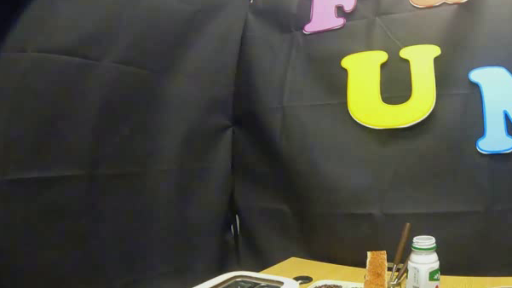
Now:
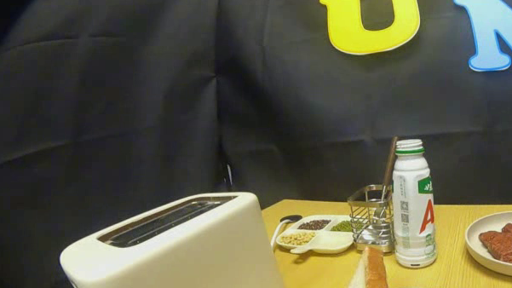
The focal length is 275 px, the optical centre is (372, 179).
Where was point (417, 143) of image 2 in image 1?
[431, 241]
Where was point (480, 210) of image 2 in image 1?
[476, 285]
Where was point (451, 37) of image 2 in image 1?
[462, 115]
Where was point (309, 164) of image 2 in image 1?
[319, 227]
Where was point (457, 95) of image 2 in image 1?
[462, 175]
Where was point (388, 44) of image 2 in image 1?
[403, 121]
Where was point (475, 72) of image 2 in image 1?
[482, 154]
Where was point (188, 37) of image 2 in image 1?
[209, 82]
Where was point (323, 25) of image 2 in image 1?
[342, 92]
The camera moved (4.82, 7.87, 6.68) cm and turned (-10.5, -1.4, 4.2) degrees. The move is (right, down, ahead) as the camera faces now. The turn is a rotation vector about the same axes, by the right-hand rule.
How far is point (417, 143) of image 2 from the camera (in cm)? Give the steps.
Same point in image 1: (431, 241)
Lens distortion: too large to triangulate
Depth by eye: about 35.8 cm
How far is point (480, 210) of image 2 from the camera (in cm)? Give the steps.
Same point in image 1: (476, 285)
Lens distortion: too large to triangulate
Depth by eye: about 56.9 cm
